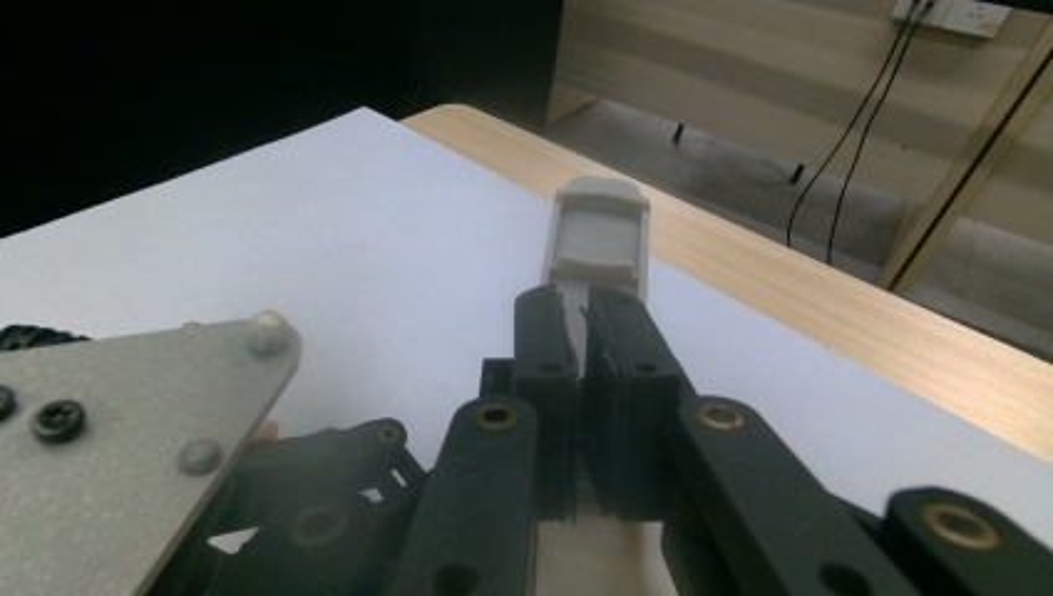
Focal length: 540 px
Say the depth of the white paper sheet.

32.0 centimetres

